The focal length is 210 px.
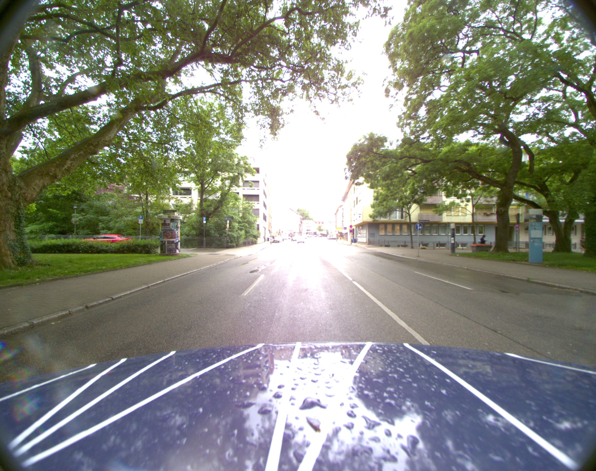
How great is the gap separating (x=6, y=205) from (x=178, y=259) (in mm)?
7365

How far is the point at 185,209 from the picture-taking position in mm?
32004

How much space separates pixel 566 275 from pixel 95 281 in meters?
17.9

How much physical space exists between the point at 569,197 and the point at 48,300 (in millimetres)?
20776

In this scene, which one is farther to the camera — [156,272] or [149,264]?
[149,264]

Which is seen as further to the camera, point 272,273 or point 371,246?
point 371,246

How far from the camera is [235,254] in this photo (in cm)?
1936

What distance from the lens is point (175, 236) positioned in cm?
1413

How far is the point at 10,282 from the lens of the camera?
6101 mm

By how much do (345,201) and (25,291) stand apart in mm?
75227

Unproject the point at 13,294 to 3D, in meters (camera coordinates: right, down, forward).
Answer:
(-7.71, 1.53, 5.65)

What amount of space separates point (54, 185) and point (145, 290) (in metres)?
6.44

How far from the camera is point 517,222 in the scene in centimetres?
1732

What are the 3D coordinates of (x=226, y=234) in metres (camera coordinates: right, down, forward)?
(-8.87, -0.45, 25.60)

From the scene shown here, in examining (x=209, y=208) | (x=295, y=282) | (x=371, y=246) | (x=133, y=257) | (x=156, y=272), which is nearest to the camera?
(x=295, y=282)

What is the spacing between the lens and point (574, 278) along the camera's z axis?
7959 mm

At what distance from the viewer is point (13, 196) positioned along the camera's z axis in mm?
7068

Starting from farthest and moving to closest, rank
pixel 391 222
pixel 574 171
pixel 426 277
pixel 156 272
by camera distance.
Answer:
pixel 391 222 > pixel 574 171 > pixel 156 272 > pixel 426 277

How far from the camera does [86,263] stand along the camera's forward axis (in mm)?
9917

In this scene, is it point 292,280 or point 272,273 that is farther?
point 272,273

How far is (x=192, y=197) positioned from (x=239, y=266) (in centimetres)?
3349

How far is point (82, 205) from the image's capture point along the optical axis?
24642 mm

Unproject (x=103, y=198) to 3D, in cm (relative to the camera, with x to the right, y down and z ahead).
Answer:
(-2598, -526, 2775)
